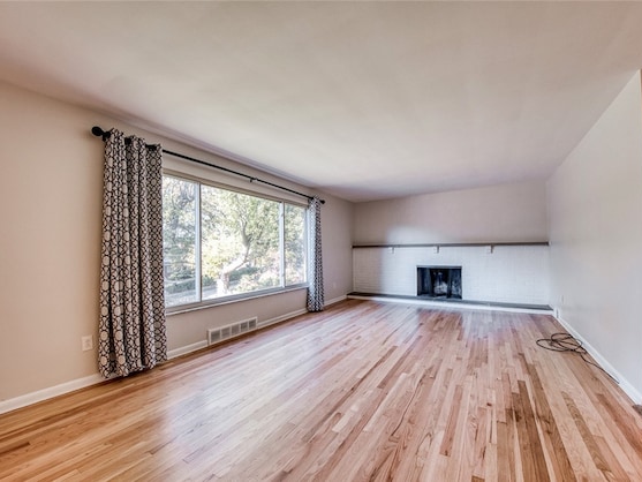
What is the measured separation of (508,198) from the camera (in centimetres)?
514

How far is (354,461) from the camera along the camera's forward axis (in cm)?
144

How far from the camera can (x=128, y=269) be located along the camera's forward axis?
8.36ft

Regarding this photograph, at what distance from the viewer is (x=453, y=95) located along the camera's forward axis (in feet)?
6.94

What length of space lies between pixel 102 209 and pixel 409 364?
316cm

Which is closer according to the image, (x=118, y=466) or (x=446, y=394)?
(x=118, y=466)

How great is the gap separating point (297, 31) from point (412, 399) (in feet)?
8.22

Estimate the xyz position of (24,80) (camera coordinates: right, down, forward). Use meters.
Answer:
(-2.09, -1.14, 2.04)

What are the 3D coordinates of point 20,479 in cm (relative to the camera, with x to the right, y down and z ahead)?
(-149, 118, 143)

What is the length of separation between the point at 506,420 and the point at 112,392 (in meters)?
2.92

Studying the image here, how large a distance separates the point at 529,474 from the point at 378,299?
15.6ft

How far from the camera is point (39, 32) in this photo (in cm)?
156

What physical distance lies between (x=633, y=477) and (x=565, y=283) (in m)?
3.07

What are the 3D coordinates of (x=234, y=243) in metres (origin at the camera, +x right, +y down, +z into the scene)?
(-1.17, 0.04, 3.83)

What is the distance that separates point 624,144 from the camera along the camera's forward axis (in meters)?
2.02

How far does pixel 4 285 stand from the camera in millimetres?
2043

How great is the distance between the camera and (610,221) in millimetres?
2236

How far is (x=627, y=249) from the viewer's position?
6.43ft

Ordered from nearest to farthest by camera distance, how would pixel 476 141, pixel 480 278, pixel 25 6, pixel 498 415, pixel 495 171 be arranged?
pixel 25 6 < pixel 498 415 < pixel 476 141 < pixel 495 171 < pixel 480 278

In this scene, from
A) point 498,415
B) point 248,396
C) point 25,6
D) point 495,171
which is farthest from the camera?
point 495,171

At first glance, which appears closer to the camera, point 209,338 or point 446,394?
point 446,394

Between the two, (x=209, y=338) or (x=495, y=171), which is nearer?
(x=209, y=338)

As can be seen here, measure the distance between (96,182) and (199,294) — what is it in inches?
59.6
